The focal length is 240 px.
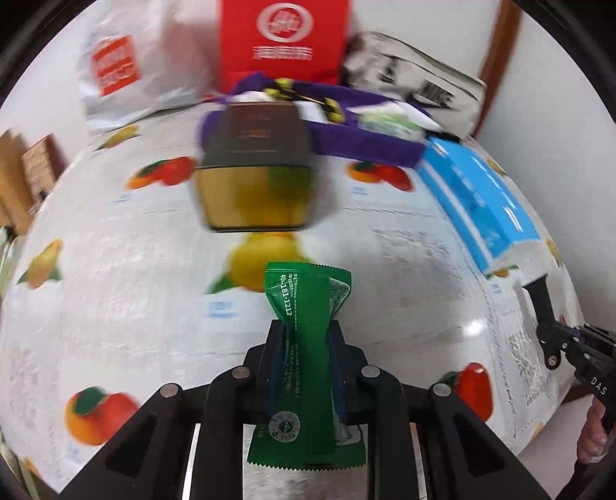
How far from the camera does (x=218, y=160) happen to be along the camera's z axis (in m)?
0.129

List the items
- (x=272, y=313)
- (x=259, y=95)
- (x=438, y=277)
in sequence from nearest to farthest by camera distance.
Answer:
(x=272, y=313)
(x=438, y=277)
(x=259, y=95)

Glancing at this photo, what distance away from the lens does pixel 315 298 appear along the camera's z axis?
0.407ft

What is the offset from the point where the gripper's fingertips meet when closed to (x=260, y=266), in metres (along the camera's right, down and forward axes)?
(-0.030, -0.035, 0.034)

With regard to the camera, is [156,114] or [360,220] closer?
[360,220]

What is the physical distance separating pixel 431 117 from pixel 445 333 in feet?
1.490

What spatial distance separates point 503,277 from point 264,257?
24.7cm

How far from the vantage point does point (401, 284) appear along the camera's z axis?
171 mm

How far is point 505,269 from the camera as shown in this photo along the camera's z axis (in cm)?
19.8

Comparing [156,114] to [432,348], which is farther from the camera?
[156,114]

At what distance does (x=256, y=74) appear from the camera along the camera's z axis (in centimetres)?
30.1

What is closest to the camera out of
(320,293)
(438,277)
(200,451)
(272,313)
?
(200,451)

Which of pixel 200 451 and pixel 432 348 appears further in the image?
pixel 432 348

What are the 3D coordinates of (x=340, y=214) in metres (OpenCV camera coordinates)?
(0.032, -0.047, 0.203)

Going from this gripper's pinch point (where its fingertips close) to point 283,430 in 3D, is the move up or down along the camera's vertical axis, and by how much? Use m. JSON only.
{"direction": "down", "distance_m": 0.028}

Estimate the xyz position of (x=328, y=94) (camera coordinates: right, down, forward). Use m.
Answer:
(0.045, -0.312, 0.343)

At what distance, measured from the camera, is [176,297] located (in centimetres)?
14.3

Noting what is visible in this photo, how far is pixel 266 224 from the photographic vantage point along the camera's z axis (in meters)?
0.178

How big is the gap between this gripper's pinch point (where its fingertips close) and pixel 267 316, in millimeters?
27

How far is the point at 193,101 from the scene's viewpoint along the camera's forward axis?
0.999 feet

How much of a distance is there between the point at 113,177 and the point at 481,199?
15.89 inches

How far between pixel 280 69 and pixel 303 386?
0.472m

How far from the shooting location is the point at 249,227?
7.02 inches

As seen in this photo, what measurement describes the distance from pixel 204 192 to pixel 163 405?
12.9cm

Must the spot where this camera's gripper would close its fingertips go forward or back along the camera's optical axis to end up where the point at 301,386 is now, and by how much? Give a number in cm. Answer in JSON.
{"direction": "back", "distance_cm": 4.0}

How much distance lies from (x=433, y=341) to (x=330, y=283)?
0.093 metres

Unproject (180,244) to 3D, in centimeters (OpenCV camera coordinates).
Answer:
(-9.6, -1.8, 16.6)
